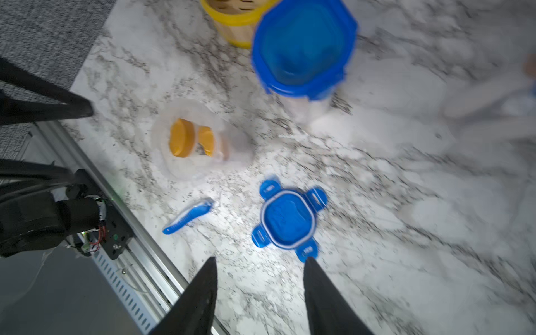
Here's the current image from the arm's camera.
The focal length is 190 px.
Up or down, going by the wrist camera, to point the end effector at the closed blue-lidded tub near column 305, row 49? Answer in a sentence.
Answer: In the wrist camera frame, the gripper points at the closed blue-lidded tub near column 305, row 49 by going up.
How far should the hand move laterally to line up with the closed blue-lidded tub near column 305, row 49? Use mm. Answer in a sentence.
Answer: Centering the tool tip on the closed blue-lidded tub near column 305, row 49 calls for a sideways translation of 37 millimeters right.
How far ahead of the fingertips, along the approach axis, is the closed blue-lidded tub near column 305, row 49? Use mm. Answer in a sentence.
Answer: The forward offset of the closed blue-lidded tub near column 305, row 49 from the gripper's fingertips along the gripper's pointing direction is 127 millimeters.
